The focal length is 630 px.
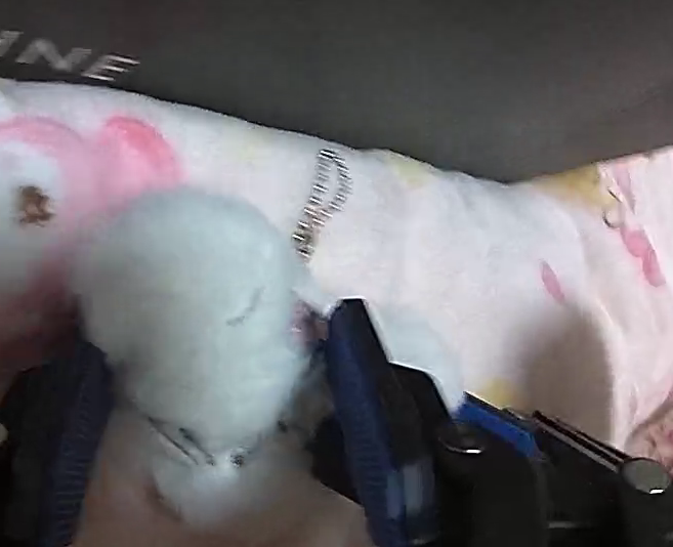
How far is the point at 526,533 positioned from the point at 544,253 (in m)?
0.189

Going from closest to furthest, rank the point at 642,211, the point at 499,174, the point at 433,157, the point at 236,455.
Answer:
1. the point at 236,455
2. the point at 433,157
3. the point at 499,174
4. the point at 642,211

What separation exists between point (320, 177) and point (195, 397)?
0.082 meters

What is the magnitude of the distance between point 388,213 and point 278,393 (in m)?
0.090

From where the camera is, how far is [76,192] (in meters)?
0.120

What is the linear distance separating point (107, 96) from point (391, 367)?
83 mm

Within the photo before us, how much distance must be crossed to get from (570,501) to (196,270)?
0.075 metres

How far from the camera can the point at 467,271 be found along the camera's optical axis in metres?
0.211

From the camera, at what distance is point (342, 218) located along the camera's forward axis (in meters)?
0.176

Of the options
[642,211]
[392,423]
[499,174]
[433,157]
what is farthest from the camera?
[642,211]

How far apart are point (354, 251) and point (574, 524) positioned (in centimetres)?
11.1

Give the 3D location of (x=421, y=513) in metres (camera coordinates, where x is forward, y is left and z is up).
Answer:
(0.080, -0.012, -0.032)

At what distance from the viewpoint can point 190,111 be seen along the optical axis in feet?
0.469

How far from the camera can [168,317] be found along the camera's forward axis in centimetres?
11.1

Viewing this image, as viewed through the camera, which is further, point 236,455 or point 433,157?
point 433,157

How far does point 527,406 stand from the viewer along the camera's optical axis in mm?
214

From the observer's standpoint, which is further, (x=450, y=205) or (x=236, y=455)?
(x=450, y=205)

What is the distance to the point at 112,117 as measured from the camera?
0.415 ft

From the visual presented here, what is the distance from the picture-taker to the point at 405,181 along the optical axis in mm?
201

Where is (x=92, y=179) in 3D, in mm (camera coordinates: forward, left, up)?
(122, 50, 19)

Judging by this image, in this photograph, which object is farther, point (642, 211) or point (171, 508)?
point (642, 211)

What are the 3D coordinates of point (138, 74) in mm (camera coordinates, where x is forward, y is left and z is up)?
(131, 44, 44)

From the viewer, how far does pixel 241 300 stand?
11.5 cm
